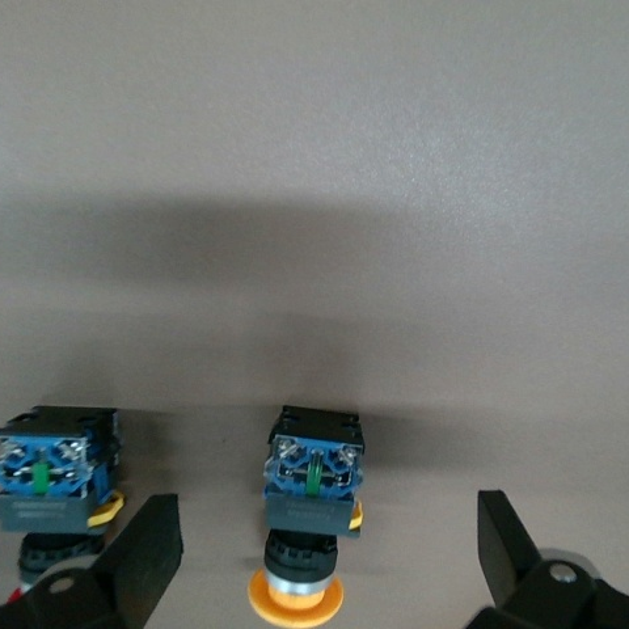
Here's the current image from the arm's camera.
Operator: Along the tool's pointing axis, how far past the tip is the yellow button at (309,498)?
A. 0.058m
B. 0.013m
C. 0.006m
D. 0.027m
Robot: D.
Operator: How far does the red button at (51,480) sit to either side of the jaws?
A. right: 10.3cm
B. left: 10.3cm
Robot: B.
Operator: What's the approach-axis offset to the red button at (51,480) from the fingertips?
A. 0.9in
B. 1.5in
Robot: A.
